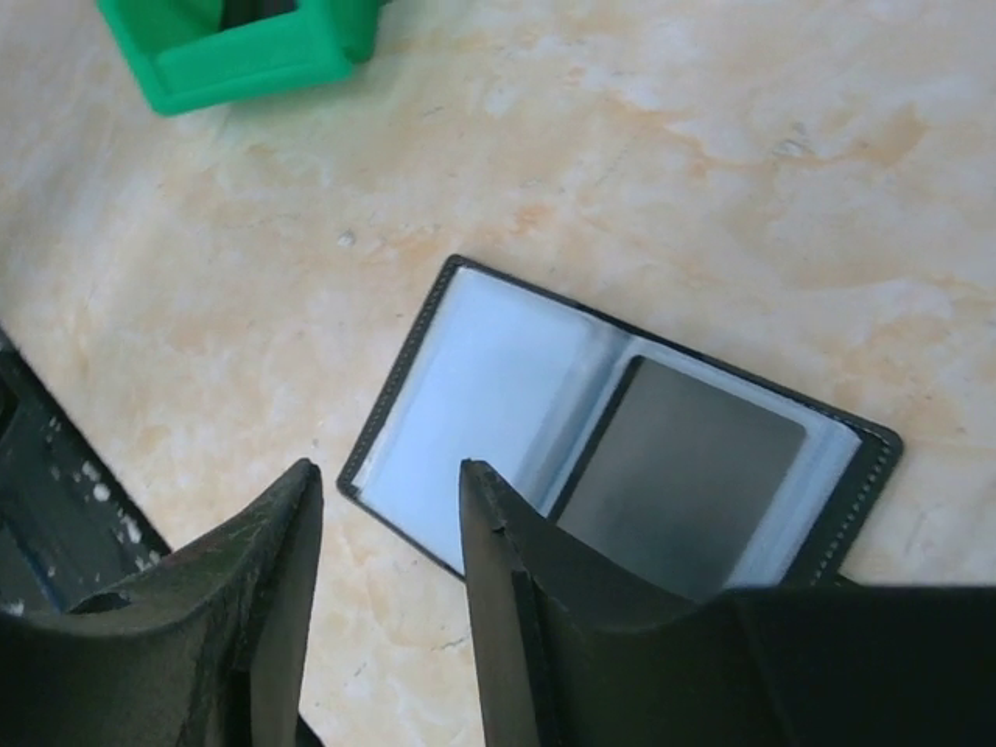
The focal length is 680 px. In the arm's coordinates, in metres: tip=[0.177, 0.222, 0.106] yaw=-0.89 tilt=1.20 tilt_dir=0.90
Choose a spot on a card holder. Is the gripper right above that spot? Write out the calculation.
Card holder: at (519, 374)
Going straight down, the gripper lands at: (537, 505)
Offset right in the image ~ 0.000 m
Offset up in the image ~ 0.043 m
Image right, in the arm's axes = (cos(yaw), sin(yaw)) = (cos(-0.89), sin(-0.89)) = (0.629, -0.777)
Image up, in the arm's axes = (-sin(yaw), cos(yaw)) = (0.777, 0.629)
Move = offset right * image right + offset up * image up = 0.000 * (0.629, -0.777) + 0.043 * (0.777, 0.629) = (0.033, 0.027) m
New position = tip + move = (0.177, 0.222) + (0.033, 0.027) = (0.210, 0.249) m
Distance to move = sqrt(0.033**2 + 0.027**2) = 0.043 m
Lined up (within 0.02 m)? 0.043 >= 0.02, so no
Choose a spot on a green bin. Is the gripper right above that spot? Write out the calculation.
Green bin: at (210, 50)
Going straight down, the gripper lands at: (537, 505)
Offset right in the image ~ -0.123 m
Offset up in the image ~ 0.201 m
Image right, in the arm's axes = (cos(yaw), sin(yaw)) = (cos(-0.89), sin(-0.89)) = (0.629, -0.777)
Image up, in the arm's axes = (-sin(yaw), cos(yaw)) = (0.777, 0.629)
Move = offset right * image right + offset up * image up = -0.123 * (0.629, -0.777) + 0.201 * (0.777, 0.629) = (0.079, 0.222) m
New position = tip + move = (0.177, 0.222) + (0.079, 0.222) = (0.256, 0.444) m
Distance to move = sqrt(0.079**2 + 0.222**2) = 0.236 m
Lined up (within 0.02 m)? 0.236 >= 0.02, so no
